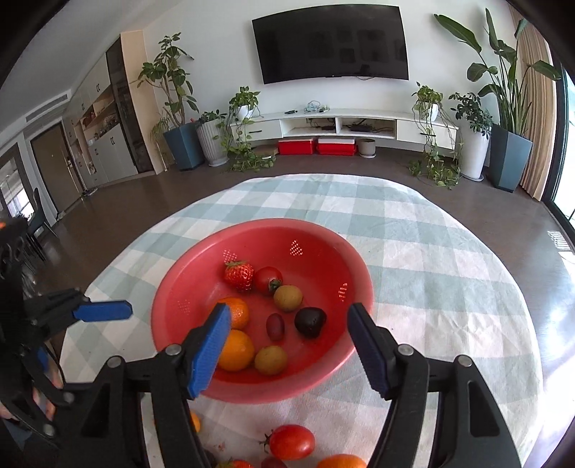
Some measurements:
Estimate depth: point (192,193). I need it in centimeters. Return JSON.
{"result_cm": 178.4}

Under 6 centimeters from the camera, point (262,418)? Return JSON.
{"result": false}

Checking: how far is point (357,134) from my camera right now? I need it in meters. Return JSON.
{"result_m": 1.604}

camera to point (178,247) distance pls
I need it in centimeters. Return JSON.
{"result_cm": 32.6}

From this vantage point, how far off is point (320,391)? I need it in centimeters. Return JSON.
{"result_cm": 15.3}

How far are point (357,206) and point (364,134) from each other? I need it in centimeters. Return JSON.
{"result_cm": 161.9}

